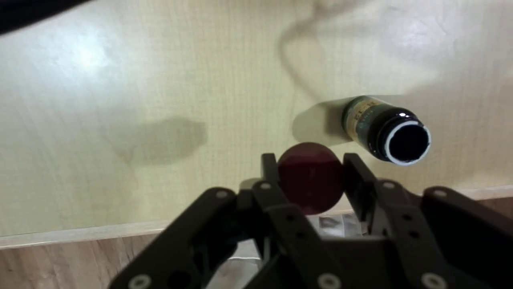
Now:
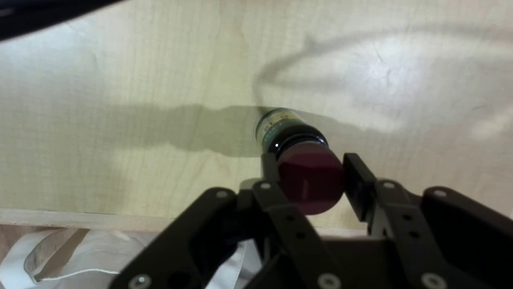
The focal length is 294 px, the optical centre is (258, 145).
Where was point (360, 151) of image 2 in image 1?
[437, 119]
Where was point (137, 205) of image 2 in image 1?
hidden
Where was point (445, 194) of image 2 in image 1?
on the gripper
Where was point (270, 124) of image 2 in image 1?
[359, 113]
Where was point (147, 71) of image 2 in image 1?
[244, 89]
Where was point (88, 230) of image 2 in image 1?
hidden
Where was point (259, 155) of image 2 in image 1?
[345, 141]
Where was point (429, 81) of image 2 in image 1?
[496, 41]
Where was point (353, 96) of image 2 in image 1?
[424, 71]
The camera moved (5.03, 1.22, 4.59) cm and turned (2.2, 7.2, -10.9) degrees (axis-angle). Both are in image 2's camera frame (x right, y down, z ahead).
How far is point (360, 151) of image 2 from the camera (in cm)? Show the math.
Match in image 1: (437, 119)
Lens distortion: small
With the camera's turn undone = (437, 119) rotated by (-2.2, -7.2, 10.9) degrees = (390, 160)
Shift in x = 390 - 360 = 30 px
Pixels from centre = 390 - 258 = 132 px
Depth = (focal length × move right - pixels from centre × move ahead) / shift = (294 × 5.03 - 132 × 4.59) / 30 = (1478.82 - 605.88) / 30 = 872.94 / 30 = 29.1 cm
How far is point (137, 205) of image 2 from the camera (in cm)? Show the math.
Match in image 1: hidden, so can't triangulate
Estimated depth ≈ 27.6 cm
